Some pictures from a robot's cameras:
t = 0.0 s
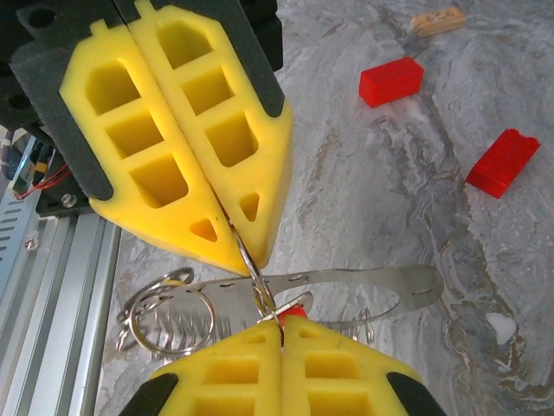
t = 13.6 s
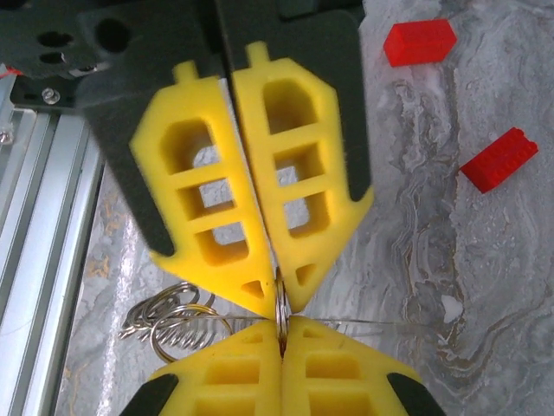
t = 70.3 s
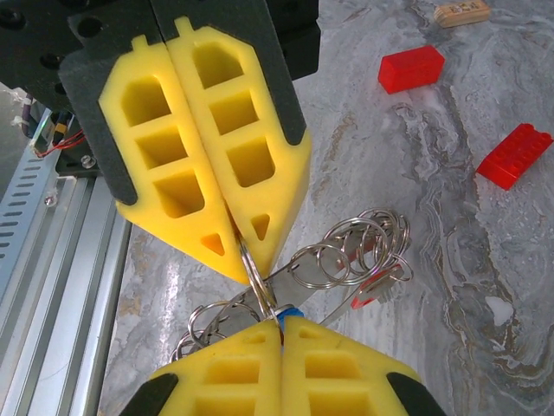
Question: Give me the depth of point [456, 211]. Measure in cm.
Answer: 29.3 cm

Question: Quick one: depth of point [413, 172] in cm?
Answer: 31.7 cm

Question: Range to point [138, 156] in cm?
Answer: 8.1 cm

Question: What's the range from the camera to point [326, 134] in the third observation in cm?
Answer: 34.9 cm

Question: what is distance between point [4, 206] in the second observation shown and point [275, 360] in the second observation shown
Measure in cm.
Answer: 29.5 cm

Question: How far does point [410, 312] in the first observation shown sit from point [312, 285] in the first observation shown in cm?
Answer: 7.5 cm

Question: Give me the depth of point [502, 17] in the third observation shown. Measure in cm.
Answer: 44.1 cm

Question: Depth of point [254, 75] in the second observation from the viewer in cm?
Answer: 6.5 cm

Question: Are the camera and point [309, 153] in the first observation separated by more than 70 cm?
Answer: no

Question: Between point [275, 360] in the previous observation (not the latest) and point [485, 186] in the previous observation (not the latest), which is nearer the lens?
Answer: point [275, 360] in the previous observation (not the latest)

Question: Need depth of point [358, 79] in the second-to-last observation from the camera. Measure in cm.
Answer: 6.9 cm

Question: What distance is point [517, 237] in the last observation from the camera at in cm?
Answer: 27.8 cm

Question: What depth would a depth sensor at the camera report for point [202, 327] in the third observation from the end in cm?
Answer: 24.6 cm

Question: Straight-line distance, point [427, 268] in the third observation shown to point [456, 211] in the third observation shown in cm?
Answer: 6.3 cm

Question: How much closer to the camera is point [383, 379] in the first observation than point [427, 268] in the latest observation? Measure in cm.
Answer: 20.7 cm

